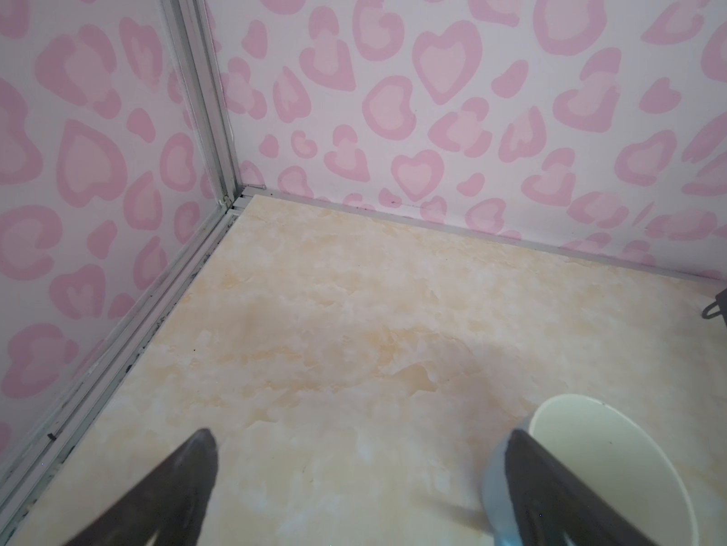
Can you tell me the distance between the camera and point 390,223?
0.447 meters

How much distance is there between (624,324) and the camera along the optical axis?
1.202 feet

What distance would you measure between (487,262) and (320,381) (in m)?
0.265

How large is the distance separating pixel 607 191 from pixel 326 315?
39.9 cm

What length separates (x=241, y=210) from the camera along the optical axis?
0.469 m

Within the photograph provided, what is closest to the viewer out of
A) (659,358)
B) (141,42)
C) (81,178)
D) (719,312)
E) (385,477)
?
(385,477)

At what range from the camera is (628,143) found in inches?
14.42

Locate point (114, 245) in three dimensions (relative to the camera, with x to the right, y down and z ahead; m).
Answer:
(-0.274, -0.029, 0.330)

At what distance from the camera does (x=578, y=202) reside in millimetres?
424

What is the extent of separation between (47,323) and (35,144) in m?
0.149

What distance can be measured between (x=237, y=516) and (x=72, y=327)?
24.6 cm

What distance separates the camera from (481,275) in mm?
396

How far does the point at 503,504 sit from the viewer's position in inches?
8.12

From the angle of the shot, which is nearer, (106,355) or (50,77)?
(50,77)

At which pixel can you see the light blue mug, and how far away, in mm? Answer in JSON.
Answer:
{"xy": [617, 468], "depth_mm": 197}

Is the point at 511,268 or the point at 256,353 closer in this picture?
the point at 256,353

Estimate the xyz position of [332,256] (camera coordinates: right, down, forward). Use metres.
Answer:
(-0.041, -0.020, 0.395)

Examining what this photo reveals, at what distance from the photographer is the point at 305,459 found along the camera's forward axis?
0.248m
